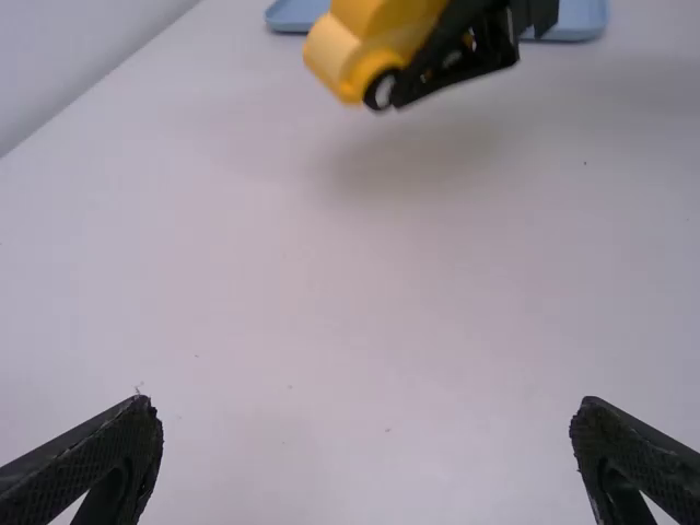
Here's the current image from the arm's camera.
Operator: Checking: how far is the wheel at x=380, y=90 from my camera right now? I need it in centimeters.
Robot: 24.4 centimeters.
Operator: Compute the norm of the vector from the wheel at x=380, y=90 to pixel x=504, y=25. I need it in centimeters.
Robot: 7.6 centimeters.
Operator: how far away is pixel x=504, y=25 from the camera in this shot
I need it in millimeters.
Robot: 234 millimeters.
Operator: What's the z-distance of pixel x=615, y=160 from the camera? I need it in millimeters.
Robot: 305 millimeters.
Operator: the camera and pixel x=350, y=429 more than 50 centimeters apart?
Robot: No.
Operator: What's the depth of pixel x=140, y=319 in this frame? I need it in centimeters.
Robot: 25.6 centimeters.
